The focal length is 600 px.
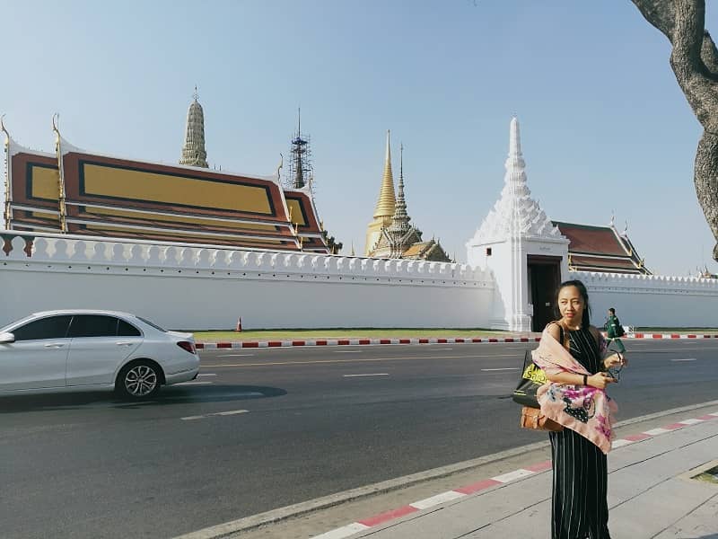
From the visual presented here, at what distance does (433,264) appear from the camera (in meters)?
27.3

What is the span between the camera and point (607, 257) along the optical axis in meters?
44.7

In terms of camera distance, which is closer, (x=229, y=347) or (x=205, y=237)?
(x=229, y=347)

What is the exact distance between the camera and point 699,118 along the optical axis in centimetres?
518

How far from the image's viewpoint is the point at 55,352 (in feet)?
25.9

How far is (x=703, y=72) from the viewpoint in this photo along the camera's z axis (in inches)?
203

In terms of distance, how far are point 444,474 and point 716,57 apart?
14.4 feet

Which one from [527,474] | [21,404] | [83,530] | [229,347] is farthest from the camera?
[229,347]

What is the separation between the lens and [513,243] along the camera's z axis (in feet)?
90.5

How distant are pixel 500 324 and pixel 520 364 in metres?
14.0

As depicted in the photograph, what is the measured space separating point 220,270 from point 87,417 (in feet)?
51.6

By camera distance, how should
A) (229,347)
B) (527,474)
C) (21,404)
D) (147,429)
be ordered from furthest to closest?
(229,347), (21,404), (147,429), (527,474)

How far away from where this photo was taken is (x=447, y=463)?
5.70 metres

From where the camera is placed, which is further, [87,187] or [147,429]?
[87,187]

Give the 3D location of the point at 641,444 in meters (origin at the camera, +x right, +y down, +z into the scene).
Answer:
(2.89, 1.79, 6.12)

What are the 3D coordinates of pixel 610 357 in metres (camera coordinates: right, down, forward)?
(1.38, 0.48, 3.27)

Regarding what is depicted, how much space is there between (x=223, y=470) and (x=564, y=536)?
3094 mm

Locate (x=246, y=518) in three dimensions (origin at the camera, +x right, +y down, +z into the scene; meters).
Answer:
(-0.78, 1.72, 4.14)

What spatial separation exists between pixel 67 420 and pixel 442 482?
15.1 feet

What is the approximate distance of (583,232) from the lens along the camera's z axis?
46219 millimetres

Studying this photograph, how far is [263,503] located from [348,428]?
262 cm

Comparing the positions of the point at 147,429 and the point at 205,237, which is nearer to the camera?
the point at 147,429

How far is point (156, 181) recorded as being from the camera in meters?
30.9
